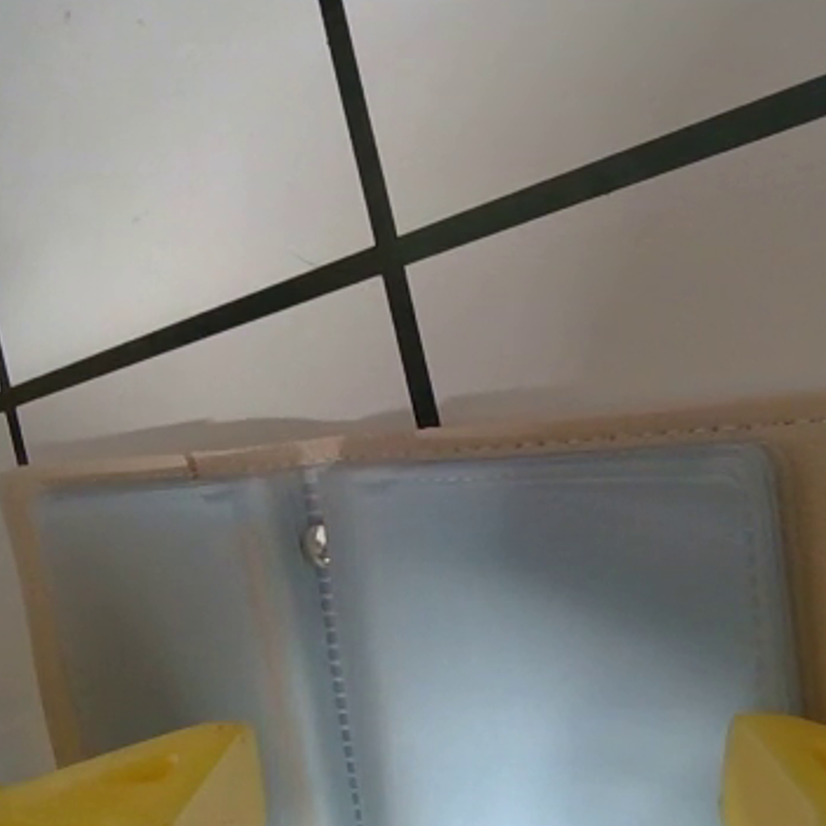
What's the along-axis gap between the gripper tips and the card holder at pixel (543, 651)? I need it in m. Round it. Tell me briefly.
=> 0.02 m forward.
